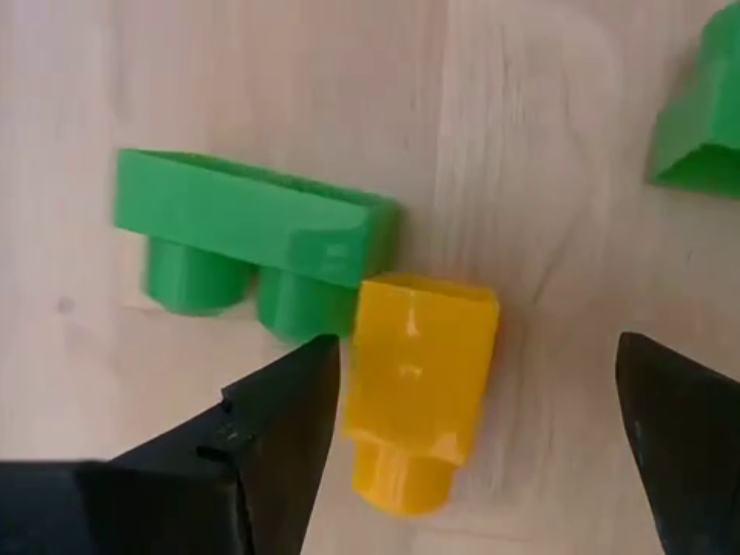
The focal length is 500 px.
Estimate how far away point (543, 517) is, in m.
0.140
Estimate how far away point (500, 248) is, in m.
0.135
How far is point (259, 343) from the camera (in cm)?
14.6
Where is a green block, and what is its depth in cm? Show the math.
Pixel: (236, 221)
Edge pixels: (116, 217), (367, 276)
Span in pixels = sqrt((367 - 116)**2 + (276 - 217)**2) = 258 px
True span ~ 5.8 cm
Depth = focal length * true span / span in pixels = 500 * 5.8 / 258 = 11.2 cm
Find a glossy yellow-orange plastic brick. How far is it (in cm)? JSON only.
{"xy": [429, 318], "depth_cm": 10.4}
